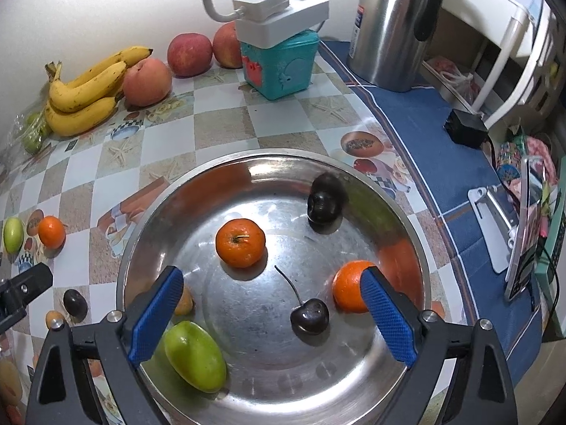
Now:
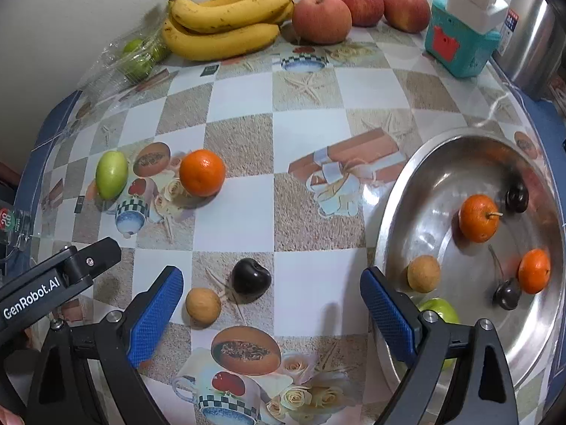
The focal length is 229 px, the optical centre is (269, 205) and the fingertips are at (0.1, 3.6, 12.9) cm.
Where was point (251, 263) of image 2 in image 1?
[71, 292]
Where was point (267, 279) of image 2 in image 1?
[81, 303]
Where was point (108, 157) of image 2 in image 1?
[9, 221]
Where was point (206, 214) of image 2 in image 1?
[58, 261]
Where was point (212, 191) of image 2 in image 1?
[57, 245]
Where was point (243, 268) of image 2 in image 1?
[67, 296]
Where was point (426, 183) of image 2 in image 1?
[181, 218]
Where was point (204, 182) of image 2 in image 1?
[49, 239]
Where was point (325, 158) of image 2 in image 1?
[118, 212]
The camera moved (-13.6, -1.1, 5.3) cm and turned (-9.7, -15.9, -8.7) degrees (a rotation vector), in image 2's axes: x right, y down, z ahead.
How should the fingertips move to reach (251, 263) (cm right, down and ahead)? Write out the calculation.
Match in image 1: (71, 292)
Lens distortion: too large to triangulate
Depth ≈ 14.6 cm
Right of the camera = (x - centre x) × depth / focal length = (251 - 269) × 14.6 / 229 = -1.1 cm
Down from the camera = (y - centre y) × depth / focal length = (263 - 205) × 14.6 / 229 = 3.7 cm
Offset = (right, down, depth) - fingertips = (-1.1, 3.7, 14.6) - (0.1, 3.6, 12.9) = (-1.2, 0.1, 1.7) cm
Would the fingertips close on that exact spot? no
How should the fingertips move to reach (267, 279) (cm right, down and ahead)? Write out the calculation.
Match in image 1: (81, 303)
Lens distortion: too large to triangulate
Depth ≈ 14.5 cm
Right of the camera ≈ -0.2 cm
Down from the camera ≈ 4.9 cm
Offset = (right, down, depth) - fingertips = (-0.2, 4.9, 14.5) - (0.1, 3.6, 12.9) = (-0.3, 1.3, 1.6) cm
Would the fingertips close on that exact spot? maybe
